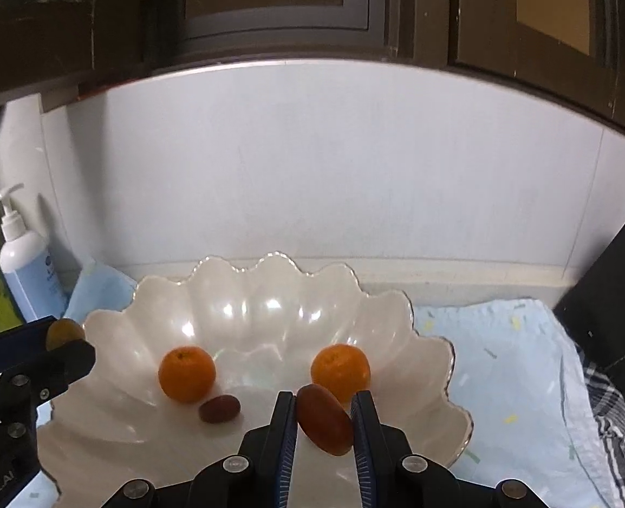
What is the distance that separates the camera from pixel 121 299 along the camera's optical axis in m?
0.31

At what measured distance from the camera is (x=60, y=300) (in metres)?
0.29

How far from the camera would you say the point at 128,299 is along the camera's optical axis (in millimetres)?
313

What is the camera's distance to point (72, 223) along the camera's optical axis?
29.5 centimetres

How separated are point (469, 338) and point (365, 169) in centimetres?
18.6

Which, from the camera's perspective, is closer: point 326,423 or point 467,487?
point 467,487

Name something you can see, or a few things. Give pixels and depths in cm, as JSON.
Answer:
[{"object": "oblong reddish-brown fruit", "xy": [325, 418], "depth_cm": 10.1}, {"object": "blue cloth", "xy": [509, 371], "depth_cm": 25.0}, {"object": "dark red grape", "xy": [220, 409], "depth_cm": 21.3}, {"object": "white scalloped bowl", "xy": [254, 306], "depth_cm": 29.7}]

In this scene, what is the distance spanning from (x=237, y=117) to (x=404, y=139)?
0.464 ft

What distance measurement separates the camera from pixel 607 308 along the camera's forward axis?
0.776ft

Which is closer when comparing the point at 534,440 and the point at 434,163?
the point at 534,440

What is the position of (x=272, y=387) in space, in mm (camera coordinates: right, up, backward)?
(-32, -104, -246)

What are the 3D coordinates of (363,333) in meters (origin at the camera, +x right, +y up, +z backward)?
(0.040, -0.063, -0.258)

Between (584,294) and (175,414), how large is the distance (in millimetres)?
419

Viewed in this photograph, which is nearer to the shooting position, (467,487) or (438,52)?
(467,487)

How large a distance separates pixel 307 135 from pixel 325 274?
122 millimetres

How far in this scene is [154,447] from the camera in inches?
7.46

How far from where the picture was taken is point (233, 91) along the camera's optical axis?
25.0cm

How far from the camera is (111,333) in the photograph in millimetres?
235
